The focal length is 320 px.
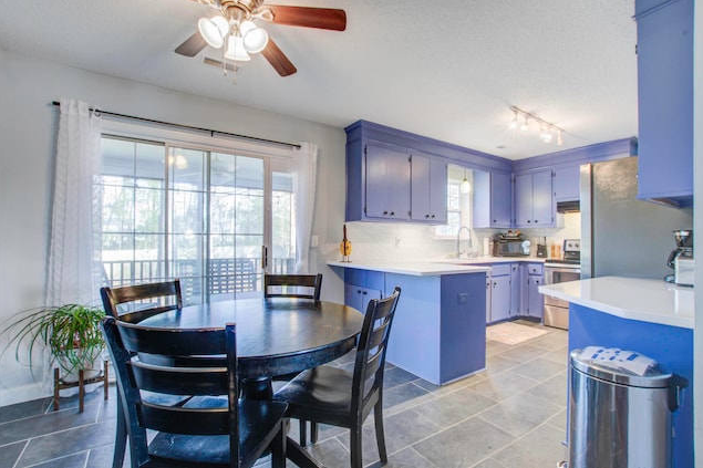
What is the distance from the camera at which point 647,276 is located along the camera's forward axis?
7.07 feet

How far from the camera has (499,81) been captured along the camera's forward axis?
2640mm

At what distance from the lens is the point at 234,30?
166 centimetres

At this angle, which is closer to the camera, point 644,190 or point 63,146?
point 644,190

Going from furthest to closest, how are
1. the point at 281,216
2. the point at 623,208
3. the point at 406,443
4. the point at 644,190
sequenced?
the point at 281,216 → the point at 623,208 → the point at 406,443 → the point at 644,190

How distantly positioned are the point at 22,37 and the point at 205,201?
157 centimetres

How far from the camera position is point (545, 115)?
3.35 metres

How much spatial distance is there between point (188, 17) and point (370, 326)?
2.05 m

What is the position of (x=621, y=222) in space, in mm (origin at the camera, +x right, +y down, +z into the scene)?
(1861, -76, 2227)

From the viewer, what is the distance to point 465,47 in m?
2.17

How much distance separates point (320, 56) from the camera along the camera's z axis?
7.63ft

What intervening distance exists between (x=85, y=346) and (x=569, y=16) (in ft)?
12.1

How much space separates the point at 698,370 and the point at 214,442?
1.45 m

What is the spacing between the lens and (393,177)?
3.88m

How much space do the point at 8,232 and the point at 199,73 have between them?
5.89 feet

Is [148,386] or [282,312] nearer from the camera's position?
[148,386]

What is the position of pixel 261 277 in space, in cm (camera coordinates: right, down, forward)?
(-92, 44, 333)

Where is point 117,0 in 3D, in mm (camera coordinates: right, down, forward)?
(-1289, -1289, 1787)

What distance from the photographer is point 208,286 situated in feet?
10.1

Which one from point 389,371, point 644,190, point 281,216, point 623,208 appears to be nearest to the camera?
point 644,190

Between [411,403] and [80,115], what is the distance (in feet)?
10.7

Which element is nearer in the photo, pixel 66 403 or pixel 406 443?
pixel 406 443

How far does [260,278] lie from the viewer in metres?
3.32
